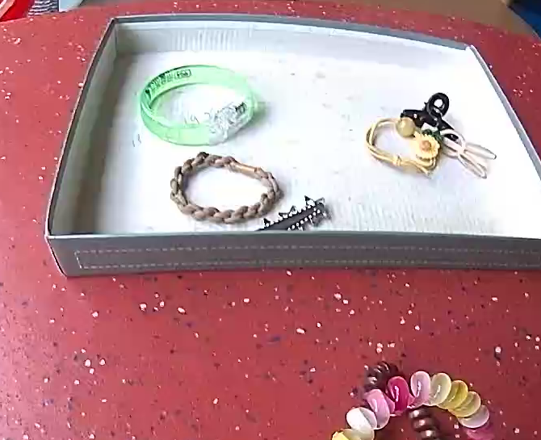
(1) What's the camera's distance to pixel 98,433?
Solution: 200 millimetres
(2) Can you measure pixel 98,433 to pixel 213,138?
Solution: 185 millimetres
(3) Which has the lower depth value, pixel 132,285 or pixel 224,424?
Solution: pixel 224,424
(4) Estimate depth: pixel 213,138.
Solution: 309 millimetres
